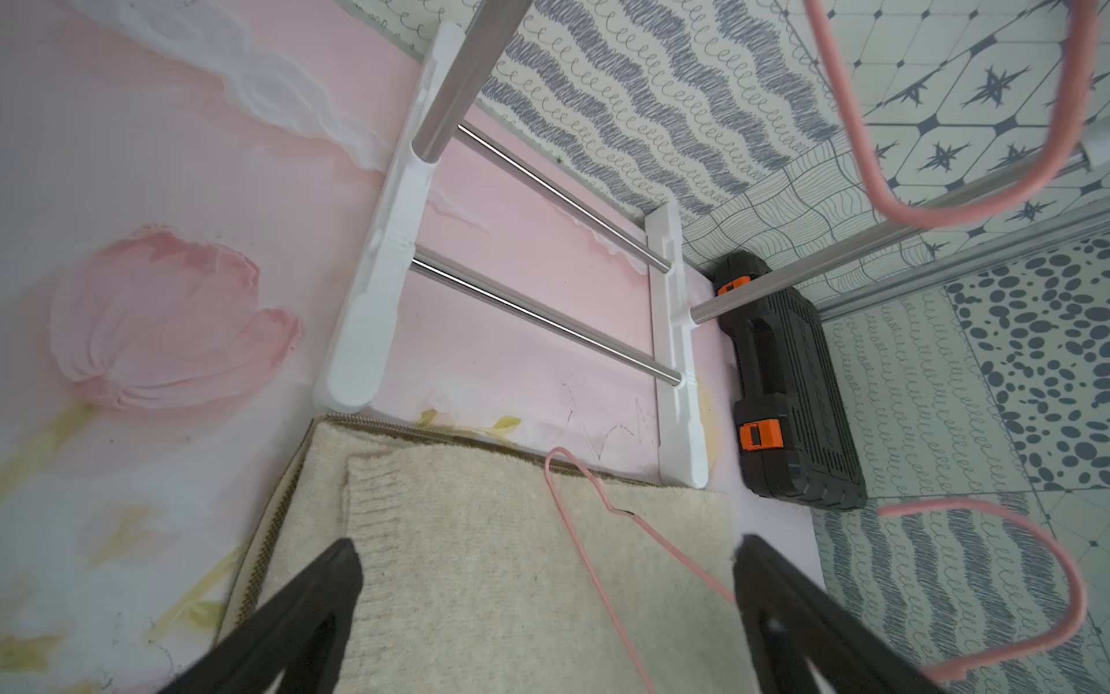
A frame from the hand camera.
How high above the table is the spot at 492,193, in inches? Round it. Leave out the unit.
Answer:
0
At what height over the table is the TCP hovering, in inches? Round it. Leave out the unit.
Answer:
9
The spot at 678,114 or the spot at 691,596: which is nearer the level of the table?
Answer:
spot at 691,596
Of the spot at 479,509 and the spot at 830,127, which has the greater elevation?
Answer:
spot at 830,127
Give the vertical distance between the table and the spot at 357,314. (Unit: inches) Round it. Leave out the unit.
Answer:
2
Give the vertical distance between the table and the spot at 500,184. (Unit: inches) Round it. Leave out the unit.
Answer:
0
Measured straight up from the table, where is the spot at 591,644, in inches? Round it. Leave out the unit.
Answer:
1
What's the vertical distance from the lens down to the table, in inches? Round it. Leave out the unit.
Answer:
12
